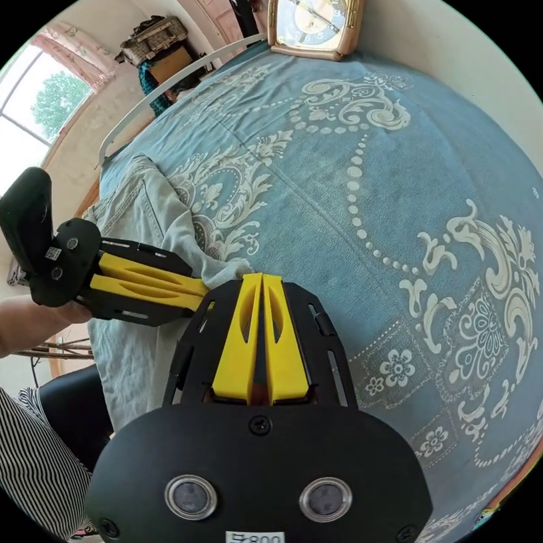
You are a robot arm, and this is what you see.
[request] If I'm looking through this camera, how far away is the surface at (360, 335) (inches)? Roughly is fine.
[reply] Around 7 in
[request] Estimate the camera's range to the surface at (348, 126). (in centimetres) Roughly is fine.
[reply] Around 25 cm
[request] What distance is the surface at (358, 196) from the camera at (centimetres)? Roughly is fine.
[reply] Around 22 cm
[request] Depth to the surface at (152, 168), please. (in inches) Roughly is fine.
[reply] Around 13 in
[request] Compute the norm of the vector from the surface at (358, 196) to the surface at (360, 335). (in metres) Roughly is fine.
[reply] Around 0.17 m
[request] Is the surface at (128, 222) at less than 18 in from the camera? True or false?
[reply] True
